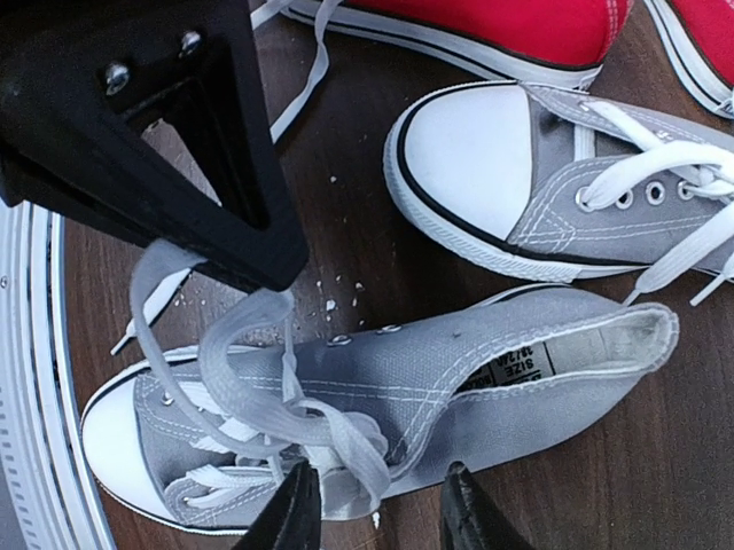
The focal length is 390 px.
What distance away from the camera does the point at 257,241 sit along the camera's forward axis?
0.087 metres

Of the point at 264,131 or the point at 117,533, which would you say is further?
the point at 117,533

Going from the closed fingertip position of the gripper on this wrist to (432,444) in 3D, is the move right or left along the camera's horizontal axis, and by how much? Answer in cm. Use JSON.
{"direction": "right", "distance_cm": 1.9}

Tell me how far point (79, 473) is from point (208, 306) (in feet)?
0.531

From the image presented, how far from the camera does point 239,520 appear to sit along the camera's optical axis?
0.137m

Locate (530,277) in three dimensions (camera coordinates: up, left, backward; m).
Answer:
(-0.002, -0.064, -0.149)

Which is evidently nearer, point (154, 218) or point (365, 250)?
point (154, 218)

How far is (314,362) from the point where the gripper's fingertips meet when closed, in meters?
0.044

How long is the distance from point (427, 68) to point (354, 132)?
0.180ft

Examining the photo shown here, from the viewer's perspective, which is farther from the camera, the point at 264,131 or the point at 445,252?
the point at 445,252

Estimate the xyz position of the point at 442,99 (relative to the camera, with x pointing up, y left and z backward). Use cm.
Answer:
(6.9, -2.8, -14.4)

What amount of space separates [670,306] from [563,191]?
93 millimetres

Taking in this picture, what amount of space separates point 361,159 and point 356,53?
0.071 metres

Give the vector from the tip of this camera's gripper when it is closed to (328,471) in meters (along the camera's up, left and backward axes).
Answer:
(-0.004, 0.015, -0.011)

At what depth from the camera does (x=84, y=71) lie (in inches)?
1.96

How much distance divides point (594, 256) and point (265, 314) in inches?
4.62

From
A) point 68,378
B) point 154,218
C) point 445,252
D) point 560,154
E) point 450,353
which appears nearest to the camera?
point 154,218

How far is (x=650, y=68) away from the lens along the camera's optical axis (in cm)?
17.1

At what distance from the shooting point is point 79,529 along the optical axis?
0.580 ft

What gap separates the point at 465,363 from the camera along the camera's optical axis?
0.103 metres

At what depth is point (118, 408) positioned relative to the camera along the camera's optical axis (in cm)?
13.7

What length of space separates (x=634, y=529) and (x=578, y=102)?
0.203 metres

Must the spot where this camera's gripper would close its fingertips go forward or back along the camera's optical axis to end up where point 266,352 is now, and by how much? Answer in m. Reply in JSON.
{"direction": "forward", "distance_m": 0.043}

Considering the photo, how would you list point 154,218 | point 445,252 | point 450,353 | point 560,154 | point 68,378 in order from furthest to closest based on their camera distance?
point 68,378
point 445,252
point 560,154
point 450,353
point 154,218

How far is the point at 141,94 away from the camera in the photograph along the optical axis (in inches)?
2.58

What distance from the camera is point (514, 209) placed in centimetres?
13.0

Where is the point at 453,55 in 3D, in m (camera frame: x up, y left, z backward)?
(0.112, -0.042, -0.177)
